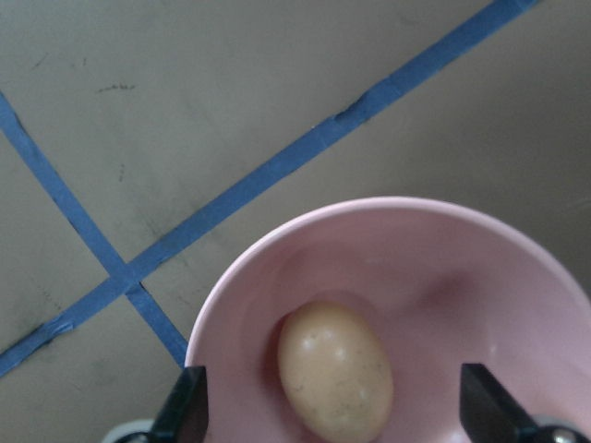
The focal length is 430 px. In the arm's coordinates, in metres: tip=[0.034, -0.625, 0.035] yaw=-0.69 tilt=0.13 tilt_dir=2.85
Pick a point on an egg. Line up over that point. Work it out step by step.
Egg: pixel (335, 369)
Where the gripper would land: (331, 376)
Gap right in the picture ≈ 0.002 m
Gap up in the picture ≈ 0.004 m
Picture right, in the arm's axes = (cos(yaw), sin(yaw)) = (cos(-0.69), sin(-0.69)) = (0.771, -0.637)
Picture up, in the arm's axes = (-sin(yaw), cos(yaw)) = (0.637, 0.771)
Move = gap right × picture right + gap up × picture up = 0.002 × (0.771, -0.637) + 0.004 × (0.637, 0.771) = (0.004, 0.002) m
New position = tip + move = (0.034, -0.625) + (0.004, 0.002) = (0.038, -0.623) m
Distance to move = √(0.004² + 0.002²) = 0.004 m
Lined up before the move (within 0.02 m)? 0.004 < 0.02, so yes
